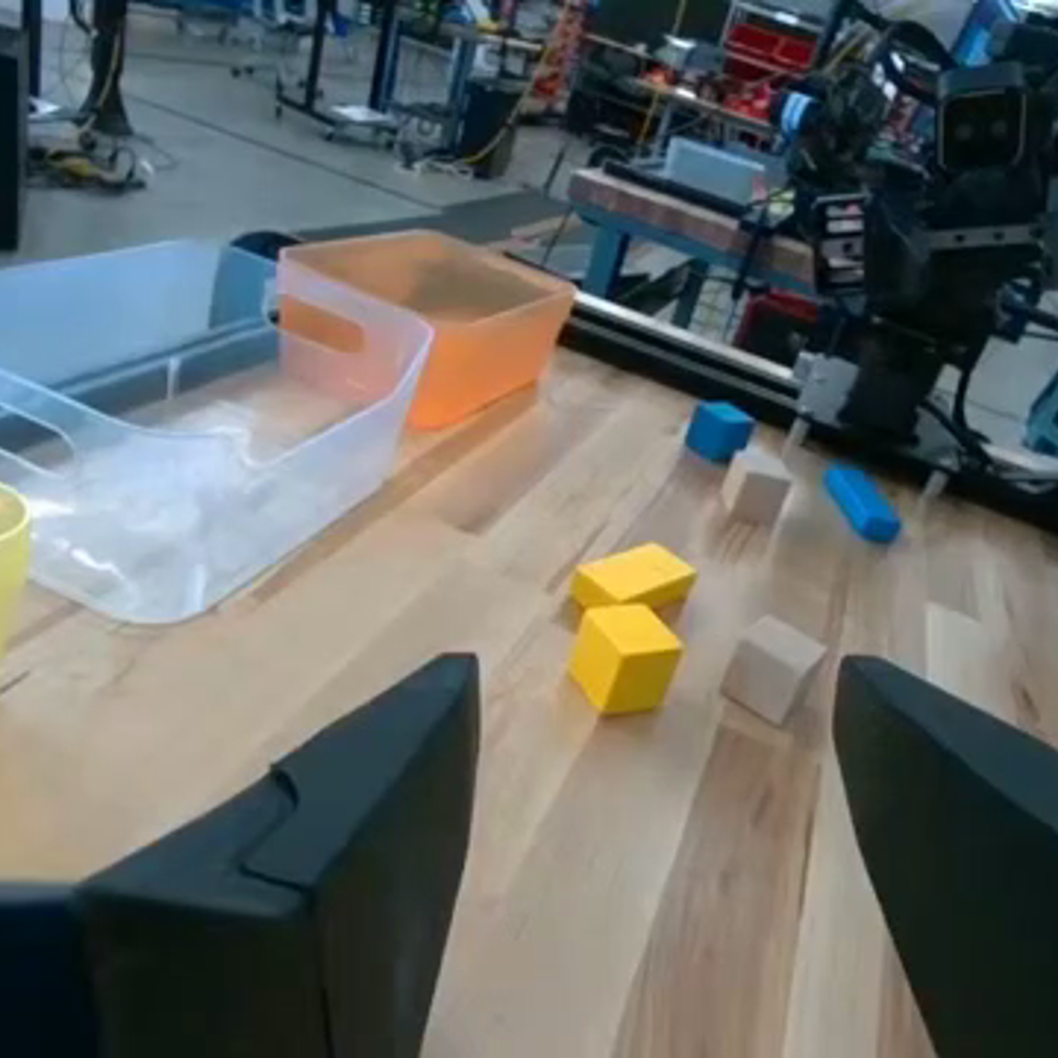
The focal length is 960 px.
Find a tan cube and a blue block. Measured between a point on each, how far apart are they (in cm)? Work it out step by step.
Tan cube: at (774, 659), depth ≈ 38.7 cm
Blue block: at (871, 518), depth ≈ 59.3 cm
Difference in the image plane ≈ 11.8 cm
Depth difference = 59.3 − 38.7 = 20.6 cm
Distance = √(difference in the image plane² + depth difference²) = √(11.8² + 20.6²) = 23.7 cm
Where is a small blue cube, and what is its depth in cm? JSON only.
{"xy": [721, 424], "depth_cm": 62.9}
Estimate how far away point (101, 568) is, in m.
0.327
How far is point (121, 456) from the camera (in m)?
0.298
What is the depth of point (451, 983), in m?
0.250
